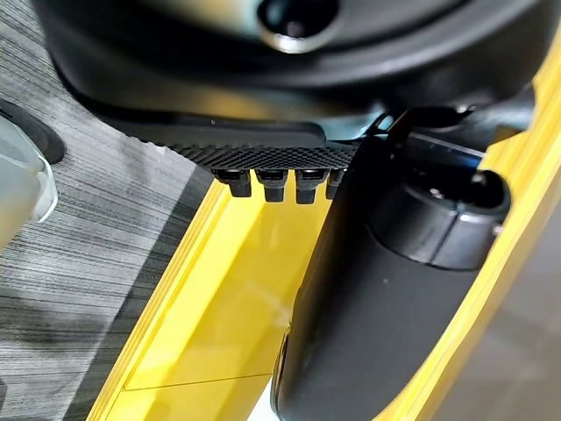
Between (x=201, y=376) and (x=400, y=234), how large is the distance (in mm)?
664

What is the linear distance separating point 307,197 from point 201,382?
59.4 cm

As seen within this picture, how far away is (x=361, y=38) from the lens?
0.138 ft

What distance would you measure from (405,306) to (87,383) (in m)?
0.825

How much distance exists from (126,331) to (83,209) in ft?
1.015

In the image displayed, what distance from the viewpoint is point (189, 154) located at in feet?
0.297

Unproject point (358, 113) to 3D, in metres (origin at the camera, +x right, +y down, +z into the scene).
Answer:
(0.013, -0.022, 0.054)

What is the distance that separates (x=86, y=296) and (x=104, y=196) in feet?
0.716

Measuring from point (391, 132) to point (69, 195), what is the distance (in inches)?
24.25

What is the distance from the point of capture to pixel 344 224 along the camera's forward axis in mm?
72

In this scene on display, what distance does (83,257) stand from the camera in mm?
538

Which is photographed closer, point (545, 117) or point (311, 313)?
point (311, 313)

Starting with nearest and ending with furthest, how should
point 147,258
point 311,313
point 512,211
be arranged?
point 311,313 < point 512,211 < point 147,258

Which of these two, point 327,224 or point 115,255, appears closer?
point 327,224

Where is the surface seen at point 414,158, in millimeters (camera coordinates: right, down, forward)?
(28, -15, 63)

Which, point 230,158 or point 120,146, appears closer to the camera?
point 230,158

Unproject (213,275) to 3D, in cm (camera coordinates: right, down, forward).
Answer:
(-15.4, 10.4, 51.2)

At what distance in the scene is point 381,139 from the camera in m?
0.065

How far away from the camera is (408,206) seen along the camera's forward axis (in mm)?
58

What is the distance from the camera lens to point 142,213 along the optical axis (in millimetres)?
581

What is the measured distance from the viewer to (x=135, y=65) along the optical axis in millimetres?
45

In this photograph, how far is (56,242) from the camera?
50.2 cm

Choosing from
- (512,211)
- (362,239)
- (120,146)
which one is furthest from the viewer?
(120,146)
